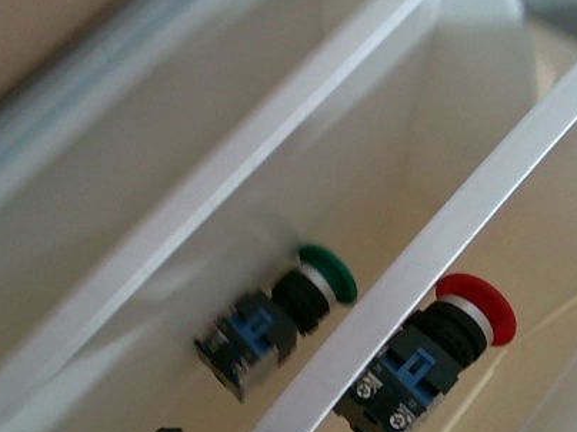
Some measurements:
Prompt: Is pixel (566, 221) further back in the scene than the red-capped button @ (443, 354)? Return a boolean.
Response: true

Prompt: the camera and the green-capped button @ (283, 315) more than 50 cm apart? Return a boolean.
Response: false

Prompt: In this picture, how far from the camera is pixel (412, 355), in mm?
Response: 230 mm

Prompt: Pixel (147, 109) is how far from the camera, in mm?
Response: 203 mm

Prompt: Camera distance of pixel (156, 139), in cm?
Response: 21.0 cm

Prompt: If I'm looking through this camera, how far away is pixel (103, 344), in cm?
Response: 17.7 cm

